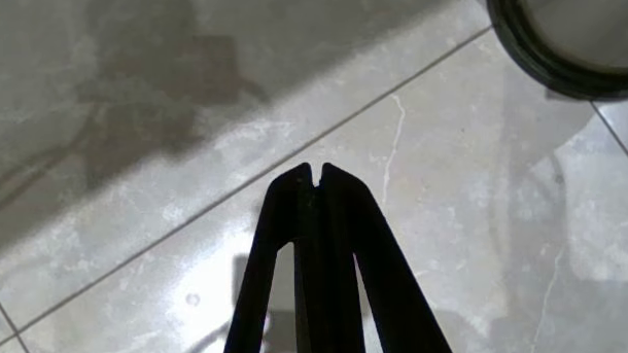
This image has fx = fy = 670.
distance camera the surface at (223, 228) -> approx. 667 mm
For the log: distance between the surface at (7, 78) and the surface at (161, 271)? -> approx. 258 mm
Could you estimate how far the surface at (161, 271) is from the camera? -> approx. 655 mm
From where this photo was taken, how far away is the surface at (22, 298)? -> approx. 639 mm
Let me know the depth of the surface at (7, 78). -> approx. 677 mm
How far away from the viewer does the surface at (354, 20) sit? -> approx. 713 mm
